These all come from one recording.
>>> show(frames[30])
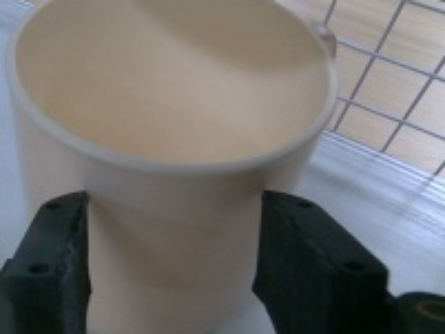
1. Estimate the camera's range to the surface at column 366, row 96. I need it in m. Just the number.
0.313
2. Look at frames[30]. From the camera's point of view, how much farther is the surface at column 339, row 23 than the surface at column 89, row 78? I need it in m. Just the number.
0.194
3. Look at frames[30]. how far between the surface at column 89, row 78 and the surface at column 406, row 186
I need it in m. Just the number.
0.155
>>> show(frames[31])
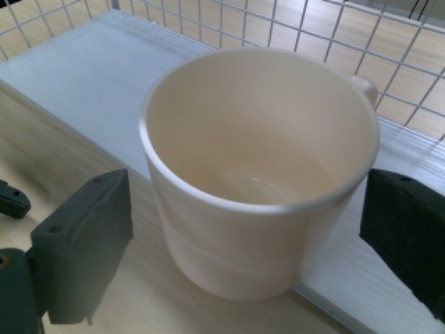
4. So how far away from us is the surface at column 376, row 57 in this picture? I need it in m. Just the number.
0.317
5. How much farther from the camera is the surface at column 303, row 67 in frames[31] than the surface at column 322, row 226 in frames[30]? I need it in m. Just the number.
0.032
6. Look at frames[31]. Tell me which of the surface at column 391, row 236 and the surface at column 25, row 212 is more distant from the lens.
surface at column 25, row 212
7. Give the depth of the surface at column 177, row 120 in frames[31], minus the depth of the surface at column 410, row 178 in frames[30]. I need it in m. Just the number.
-0.124
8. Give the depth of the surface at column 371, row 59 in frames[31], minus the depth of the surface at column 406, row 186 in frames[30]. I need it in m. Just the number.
0.073
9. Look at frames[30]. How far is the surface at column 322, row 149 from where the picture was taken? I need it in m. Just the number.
0.250
